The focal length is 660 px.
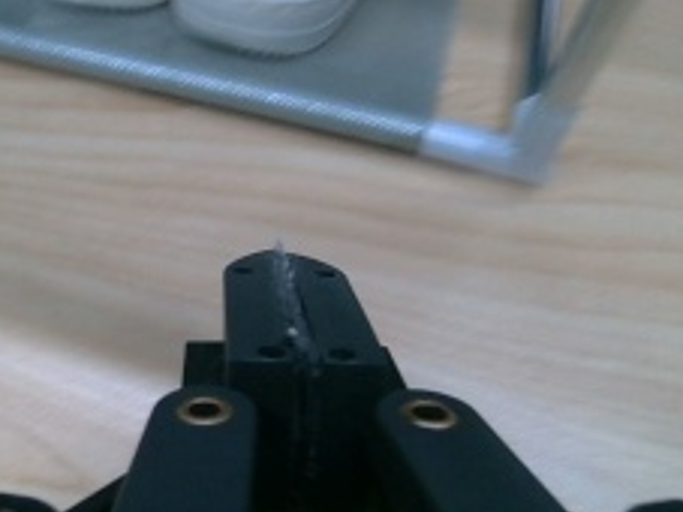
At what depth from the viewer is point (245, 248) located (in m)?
0.172

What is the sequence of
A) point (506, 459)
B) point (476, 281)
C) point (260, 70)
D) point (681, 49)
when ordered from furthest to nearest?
point (681, 49) → point (260, 70) → point (476, 281) → point (506, 459)

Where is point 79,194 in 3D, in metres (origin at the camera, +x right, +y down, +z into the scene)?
(-0.073, -0.017, 0.174)

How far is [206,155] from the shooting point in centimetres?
18.9

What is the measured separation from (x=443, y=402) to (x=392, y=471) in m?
0.012

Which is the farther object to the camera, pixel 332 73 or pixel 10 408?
pixel 332 73

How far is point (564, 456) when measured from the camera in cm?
15.1

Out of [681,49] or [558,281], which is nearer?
[558,281]

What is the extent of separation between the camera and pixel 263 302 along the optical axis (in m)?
0.091

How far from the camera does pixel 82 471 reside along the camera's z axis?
0.130 m

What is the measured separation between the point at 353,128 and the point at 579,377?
3.52 inches

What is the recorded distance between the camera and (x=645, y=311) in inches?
7.02

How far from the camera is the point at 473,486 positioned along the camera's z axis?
0.063m

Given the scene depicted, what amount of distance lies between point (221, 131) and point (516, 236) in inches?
3.50

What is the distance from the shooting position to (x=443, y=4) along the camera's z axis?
0.248 metres

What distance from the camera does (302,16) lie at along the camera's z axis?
0.693ft

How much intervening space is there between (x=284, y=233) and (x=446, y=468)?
117 mm

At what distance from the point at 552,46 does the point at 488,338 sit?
11.5cm

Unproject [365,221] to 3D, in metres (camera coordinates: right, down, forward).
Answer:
(0.006, -0.009, 0.183)

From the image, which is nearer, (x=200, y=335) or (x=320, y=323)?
(x=320, y=323)

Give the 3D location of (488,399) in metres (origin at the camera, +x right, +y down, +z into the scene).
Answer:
(0.033, 0.033, 0.156)

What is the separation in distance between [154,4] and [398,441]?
205mm

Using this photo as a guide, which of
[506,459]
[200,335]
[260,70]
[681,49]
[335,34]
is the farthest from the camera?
[681,49]
